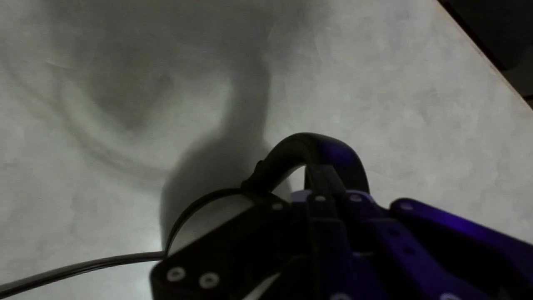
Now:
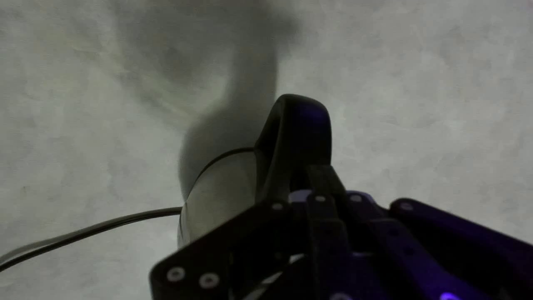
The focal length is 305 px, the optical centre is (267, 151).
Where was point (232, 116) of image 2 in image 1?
[223, 154]
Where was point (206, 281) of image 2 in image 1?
on the gripper
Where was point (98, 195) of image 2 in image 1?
[54, 236]
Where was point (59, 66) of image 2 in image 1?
[27, 82]
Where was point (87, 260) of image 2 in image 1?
out of view
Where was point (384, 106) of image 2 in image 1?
[370, 155]
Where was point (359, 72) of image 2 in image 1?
[350, 120]
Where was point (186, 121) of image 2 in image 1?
[172, 156]
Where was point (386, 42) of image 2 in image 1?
[374, 95]
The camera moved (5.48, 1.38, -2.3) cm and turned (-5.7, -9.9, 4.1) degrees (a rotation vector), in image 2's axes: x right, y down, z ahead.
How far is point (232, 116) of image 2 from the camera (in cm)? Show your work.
In image 1: (223, 154)
Lens distortion: small
Corrected for the turn = (223, 154) rotated by (5.7, 9.9, -4.1) degrees = (275, 125)
Parallax in x = 275 − 232 = 43 px
Pixels from centre = 275 − 267 = 8 px
Depth = (focal length × move right − pixels from centre × move ahead) ÷ parallax = (305 × 5.48 − 8 × (-2.3)) ÷ 43 = (1671.4 − (-18.4)) ÷ 43 = 1689.8 ÷ 43 = 39.3 cm
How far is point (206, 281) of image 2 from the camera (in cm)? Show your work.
In image 1: it moves with the camera, so can't triangulate
Depth by eye ≈ 8.7 cm
